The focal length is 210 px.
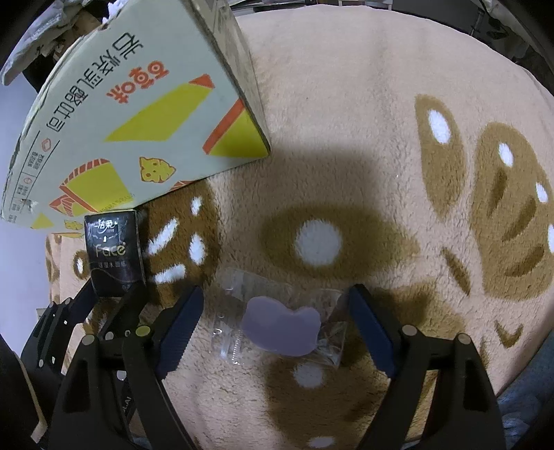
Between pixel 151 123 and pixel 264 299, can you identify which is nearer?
pixel 151 123

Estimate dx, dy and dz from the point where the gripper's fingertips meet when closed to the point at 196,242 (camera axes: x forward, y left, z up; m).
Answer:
(0.004, 0.053, 0.028)

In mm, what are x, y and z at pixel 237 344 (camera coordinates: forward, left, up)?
(118, 24, -71)

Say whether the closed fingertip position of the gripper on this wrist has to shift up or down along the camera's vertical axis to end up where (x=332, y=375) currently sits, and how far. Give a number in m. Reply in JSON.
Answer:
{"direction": "down", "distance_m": 0.051}

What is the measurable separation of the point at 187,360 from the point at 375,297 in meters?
0.135

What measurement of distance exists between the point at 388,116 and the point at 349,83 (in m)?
0.040

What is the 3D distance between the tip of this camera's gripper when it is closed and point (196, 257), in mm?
56

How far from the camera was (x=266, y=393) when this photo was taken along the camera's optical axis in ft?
0.364

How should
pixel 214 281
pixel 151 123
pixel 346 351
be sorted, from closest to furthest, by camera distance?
pixel 151 123
pixel 346 351
pixel 214 281

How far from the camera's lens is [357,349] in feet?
0.337

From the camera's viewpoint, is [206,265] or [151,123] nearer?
[151,123]

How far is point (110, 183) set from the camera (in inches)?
3.92

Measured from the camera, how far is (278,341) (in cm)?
10.1

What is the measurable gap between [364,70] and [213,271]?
188 millimetres

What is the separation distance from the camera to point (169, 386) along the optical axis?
126 mm

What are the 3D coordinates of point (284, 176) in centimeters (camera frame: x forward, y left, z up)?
(12.5, -0.5, 3.2)

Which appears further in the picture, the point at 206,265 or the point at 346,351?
the point at 206,265

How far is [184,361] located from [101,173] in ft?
0.452

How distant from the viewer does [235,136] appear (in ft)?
0.319

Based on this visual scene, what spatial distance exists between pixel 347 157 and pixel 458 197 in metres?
0.079

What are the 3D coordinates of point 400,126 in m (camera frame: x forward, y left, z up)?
(0.112, -0.082, 0.068)

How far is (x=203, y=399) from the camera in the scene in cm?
11.8

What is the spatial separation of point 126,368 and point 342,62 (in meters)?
0.227

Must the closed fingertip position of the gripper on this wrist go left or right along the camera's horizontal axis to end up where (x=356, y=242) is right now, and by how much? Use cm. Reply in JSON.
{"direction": "right", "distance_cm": 4.3}

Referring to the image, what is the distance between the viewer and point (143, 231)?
0.482 feet

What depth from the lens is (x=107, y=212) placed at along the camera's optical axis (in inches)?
4.97

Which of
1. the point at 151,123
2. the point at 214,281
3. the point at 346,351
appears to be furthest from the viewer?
the point at 214,281
